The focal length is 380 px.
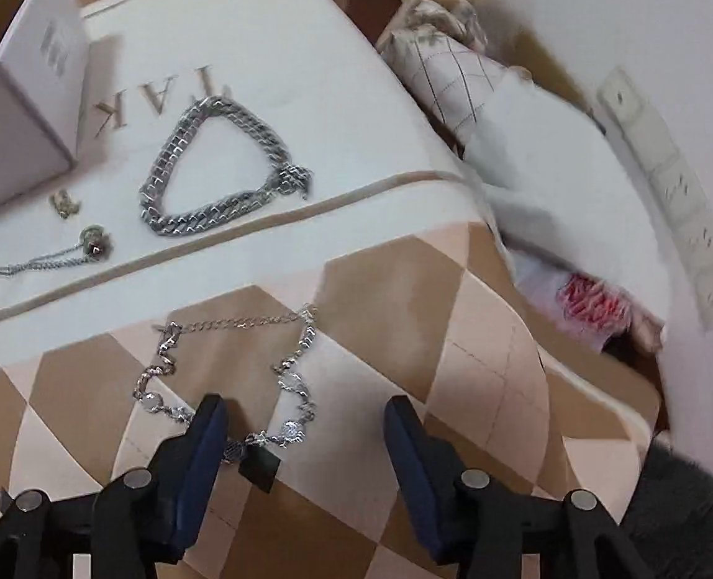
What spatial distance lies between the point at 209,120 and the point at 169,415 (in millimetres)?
135

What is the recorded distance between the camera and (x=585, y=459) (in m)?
0.15

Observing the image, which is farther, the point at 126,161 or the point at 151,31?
the point at 151,31

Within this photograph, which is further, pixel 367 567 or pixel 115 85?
pixel 115 85

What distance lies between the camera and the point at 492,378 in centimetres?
13.7

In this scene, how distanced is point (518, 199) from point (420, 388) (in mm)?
446

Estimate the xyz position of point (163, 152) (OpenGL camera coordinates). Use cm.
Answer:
(-8.8, 6.5, -15.4)

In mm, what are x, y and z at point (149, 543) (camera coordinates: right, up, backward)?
(-40, -52, -56)

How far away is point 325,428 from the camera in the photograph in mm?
129

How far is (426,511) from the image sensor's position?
0.07 m

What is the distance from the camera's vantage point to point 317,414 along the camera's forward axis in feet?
0.43

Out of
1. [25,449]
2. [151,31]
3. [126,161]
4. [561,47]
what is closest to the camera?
[25,449]

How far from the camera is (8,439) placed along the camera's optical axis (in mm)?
108

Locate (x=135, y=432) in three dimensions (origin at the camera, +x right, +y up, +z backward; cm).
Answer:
(-8.2, -5.4, -12.0)

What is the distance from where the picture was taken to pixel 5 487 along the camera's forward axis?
3.94 inches

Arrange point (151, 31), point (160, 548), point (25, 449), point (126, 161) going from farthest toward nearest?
point (151, 31) → point (126, 161) → point (25, 449) → point (160, 548)

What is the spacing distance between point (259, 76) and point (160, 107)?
54 millimetres

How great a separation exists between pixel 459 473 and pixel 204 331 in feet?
0.33

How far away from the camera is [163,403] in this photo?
0.409 feet

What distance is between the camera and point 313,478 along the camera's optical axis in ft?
0.41

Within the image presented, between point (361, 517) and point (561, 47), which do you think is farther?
point (561, 47)

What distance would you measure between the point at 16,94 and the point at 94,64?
4.59 inches

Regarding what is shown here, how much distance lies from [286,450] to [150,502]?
64 mm
